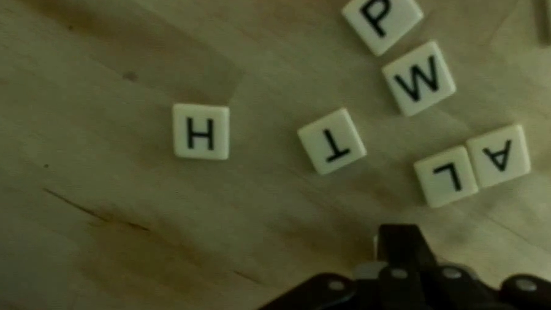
gripper aperture needed for the tile at (419, 78)? Round it. Answer in a sentence.
=> A grasp on the tile at (419, 78) requires a jaw opening of about 2 centimetres.
Quick one: depth of the tile at (419, 78)? Round it. Answer in a sentence.
=> The depth of the tile at (419, 78) is 15 centimetres.
